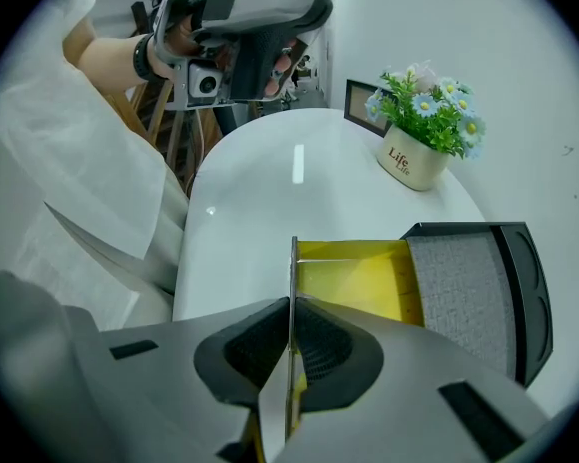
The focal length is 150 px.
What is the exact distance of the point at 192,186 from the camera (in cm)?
27.1

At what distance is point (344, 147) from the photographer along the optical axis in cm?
28.1

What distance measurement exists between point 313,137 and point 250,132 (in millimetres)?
172

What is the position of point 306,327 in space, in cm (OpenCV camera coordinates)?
(1.1, 6.5, 9.2)

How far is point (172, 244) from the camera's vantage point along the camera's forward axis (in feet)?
0.632

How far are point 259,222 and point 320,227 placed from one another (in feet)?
0.279

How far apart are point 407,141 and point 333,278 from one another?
23.2 centimetres

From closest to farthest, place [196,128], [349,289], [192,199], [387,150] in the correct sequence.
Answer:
[349,289]
[387,150]
[192,199]
[196,128]

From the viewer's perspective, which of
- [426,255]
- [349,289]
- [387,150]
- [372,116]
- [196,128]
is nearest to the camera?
[426,255]

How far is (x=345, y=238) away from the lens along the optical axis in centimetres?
18.5

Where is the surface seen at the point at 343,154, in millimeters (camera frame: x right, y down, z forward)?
(107, -153, 269)

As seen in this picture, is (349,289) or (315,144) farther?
(315,144)

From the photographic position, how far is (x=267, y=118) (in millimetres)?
388

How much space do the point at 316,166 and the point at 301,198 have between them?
82mm

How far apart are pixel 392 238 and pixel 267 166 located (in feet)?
0.795

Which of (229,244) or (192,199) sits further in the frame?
(192,199)

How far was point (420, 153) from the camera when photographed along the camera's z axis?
164 mm

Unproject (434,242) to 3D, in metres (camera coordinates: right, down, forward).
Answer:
(0.133, 0.011, 0.106)

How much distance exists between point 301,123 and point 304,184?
0.242 meters

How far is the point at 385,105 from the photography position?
0.539ft

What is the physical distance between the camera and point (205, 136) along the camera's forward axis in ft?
3.792

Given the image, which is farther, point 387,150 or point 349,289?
point 387,150

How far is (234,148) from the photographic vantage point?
1.044 feet
